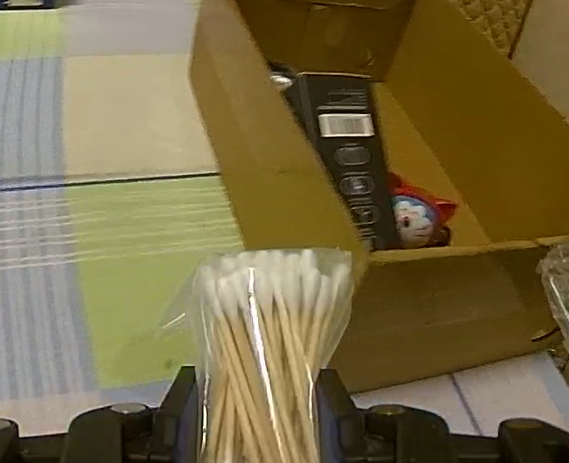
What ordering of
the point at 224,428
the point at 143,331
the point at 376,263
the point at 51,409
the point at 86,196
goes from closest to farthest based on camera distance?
the point at 224,428 → the point at 376,263 → the point at 51,409 → the point at 143,331 → the point at 86,196

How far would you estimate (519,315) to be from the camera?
36.1 centimetres

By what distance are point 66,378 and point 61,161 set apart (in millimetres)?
189

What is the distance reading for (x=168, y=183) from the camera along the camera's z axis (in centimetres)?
46.7

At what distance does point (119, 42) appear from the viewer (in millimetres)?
584

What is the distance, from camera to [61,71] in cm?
53.2

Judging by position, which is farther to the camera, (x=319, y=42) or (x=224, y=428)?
(x=319, y=42)

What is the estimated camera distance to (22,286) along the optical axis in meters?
0.371

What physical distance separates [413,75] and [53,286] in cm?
39.1

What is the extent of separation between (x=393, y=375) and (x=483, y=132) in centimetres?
23.7

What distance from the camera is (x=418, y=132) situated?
0.587m

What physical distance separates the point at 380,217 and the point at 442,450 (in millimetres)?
242

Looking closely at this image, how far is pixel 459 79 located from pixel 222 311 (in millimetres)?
437

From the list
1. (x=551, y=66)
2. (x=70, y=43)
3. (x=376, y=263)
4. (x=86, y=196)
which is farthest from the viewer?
(x=551, y=66)

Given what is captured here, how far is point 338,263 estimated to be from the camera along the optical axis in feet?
0.512

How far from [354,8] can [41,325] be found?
1.281ft

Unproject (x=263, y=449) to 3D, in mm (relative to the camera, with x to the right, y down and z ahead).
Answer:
(-4, 47, 129)

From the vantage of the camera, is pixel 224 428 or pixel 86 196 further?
pixel 86 196

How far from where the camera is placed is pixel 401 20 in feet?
1.888

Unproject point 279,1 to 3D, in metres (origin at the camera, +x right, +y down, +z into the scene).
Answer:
(-0.003, -0.202, 0.521)

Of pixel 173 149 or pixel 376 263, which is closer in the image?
pixel 376 263

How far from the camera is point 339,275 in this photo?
0.154m

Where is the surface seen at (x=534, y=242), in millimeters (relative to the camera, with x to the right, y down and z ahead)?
(131, 6, 308)
